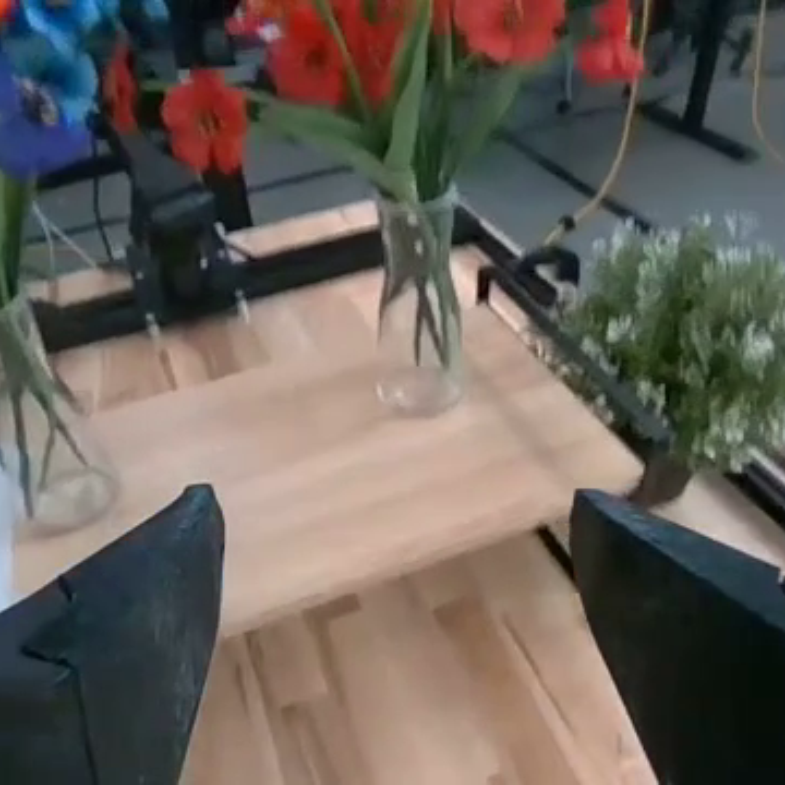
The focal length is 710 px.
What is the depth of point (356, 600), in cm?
52.4
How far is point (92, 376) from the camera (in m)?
0.774
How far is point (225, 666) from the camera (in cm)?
49.4
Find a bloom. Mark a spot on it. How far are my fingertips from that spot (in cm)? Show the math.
Where the fingertips would meet: pixel (412, 513), depth ≈ 10.9 cm
Bloom: pixel (206, 107), depth ≈ 26.9 cm
Forward = object depth - fingertip depth = 26.9 - 10.9 = 16.0 cm
Right of the fingertips ≈ -6.3 cm
Down from the fingertips ≈ -12.7 cm
Distance = sqrt(forward^2 + right^2 + down^2) = sqrt(16.0^2 + (-6.3)^2 + (-12.7)^2) = 21.4 cm
